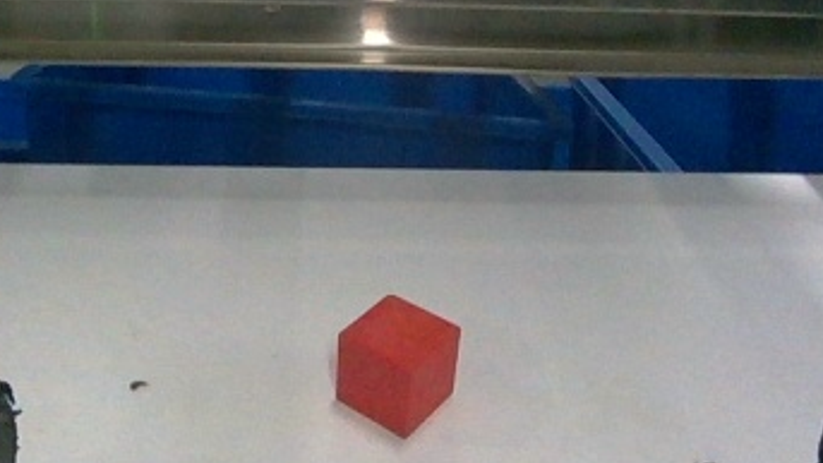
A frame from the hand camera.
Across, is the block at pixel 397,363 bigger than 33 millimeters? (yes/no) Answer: Yes.
